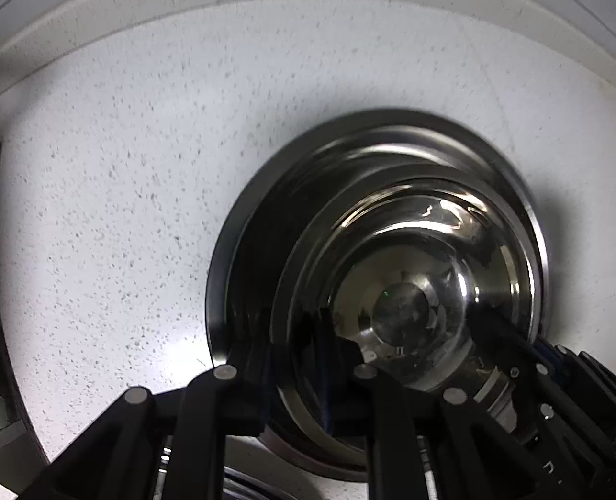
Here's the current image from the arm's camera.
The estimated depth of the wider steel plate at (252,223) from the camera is one hundred twenty-two millimetres.
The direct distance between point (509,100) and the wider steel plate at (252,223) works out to two hundred thirty-six millimetres.
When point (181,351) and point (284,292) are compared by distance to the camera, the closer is point (284,292).
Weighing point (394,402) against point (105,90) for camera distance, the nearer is point (394,402).
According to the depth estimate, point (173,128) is one hundred fifty-two millimetres from the camera.
